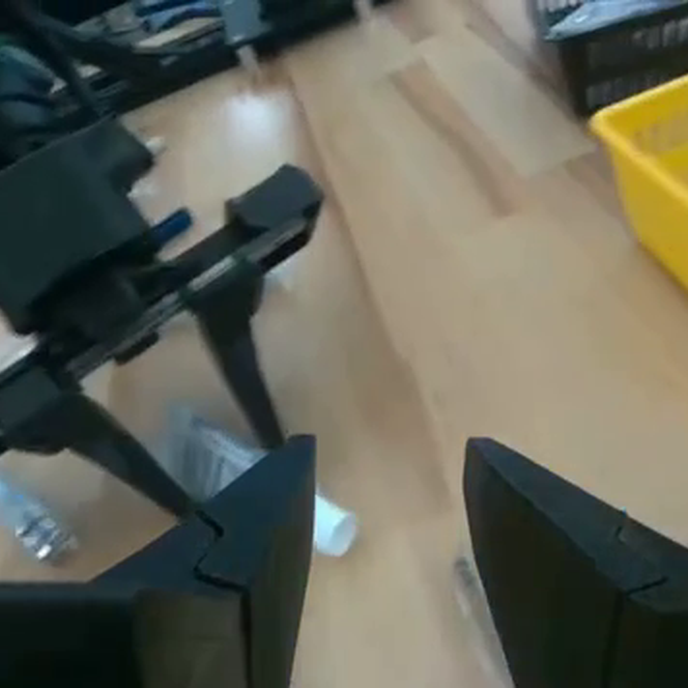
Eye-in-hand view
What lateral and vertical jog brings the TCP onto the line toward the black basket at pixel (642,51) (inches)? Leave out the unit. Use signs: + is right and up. (5.5, 3.4)
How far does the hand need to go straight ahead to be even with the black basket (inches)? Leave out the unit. 9.8
